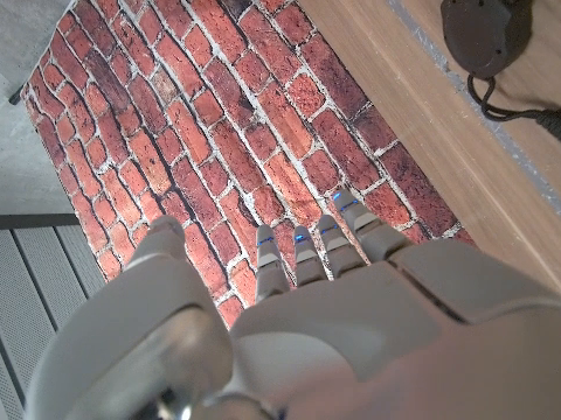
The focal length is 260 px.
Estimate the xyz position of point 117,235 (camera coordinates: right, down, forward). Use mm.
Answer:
(-467, 67, 726)

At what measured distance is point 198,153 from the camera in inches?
26.00

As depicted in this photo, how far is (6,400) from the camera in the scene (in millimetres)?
916

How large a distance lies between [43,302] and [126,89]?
108.3cm

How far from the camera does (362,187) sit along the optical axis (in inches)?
21.58

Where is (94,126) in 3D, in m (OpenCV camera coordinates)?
(-0.558, -0.229, 0.764)

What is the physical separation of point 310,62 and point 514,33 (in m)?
0.464

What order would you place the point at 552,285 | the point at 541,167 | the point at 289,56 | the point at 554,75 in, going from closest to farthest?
the point at 554,75 < the point at 541,167 < the point at 552,285 < the point at 289,56

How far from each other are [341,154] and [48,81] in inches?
36.80

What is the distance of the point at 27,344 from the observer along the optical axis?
1046mm

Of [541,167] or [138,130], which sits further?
[138,130]

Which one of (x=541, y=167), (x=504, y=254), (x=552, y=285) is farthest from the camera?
(x=504, y=254)

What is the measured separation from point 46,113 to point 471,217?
3.843 feet

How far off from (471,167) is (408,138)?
0.150m

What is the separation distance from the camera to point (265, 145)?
616 mm

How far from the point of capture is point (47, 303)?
1.188 meters

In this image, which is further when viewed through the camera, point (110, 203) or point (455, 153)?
point (110, 203)

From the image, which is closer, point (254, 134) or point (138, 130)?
point (254, 134)

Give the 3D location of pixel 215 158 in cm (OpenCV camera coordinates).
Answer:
(-16.3, -11.9, 64.7)

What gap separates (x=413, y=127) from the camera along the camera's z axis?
440 mm

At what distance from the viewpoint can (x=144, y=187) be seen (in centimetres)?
69.8

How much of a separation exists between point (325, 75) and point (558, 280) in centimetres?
49.5

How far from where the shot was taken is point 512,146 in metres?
0.259
